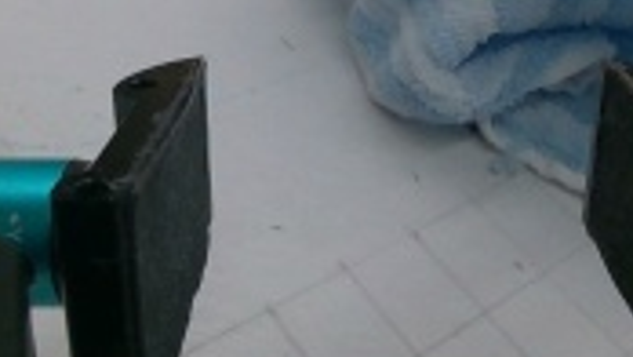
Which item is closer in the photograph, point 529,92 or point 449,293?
point 449,293

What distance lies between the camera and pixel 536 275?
18.1 centimetres

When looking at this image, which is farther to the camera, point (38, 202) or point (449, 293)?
point (449, 293)

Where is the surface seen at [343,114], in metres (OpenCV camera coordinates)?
(0.007, -0.017, 0.206)

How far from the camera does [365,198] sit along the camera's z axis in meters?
0.188

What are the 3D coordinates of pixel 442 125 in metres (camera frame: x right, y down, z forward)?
(0.033, -0.014, 0.208)

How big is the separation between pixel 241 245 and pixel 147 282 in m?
0.096

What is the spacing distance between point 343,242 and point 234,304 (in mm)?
29

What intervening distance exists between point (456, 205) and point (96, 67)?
0.097 meters

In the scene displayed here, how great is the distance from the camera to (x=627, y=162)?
0.095 meters

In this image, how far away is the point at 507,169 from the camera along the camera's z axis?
204 mm

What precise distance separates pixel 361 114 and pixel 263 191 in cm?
3.9

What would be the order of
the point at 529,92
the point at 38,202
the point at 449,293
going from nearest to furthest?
the point at 38,202 → the point at 449,293 → the point at 529,92

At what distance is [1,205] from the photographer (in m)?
0.077

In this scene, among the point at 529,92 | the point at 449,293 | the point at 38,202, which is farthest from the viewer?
the point at 529,92

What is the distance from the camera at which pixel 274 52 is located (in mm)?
219

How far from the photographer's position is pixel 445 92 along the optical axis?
0.198m

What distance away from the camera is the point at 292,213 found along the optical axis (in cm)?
18.1

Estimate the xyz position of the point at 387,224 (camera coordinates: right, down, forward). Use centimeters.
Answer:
(1.6, 1.0, 18.4)

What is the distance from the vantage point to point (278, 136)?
19.7 cm

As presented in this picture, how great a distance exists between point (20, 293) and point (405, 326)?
11.2 centimetres

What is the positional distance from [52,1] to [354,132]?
0.093m
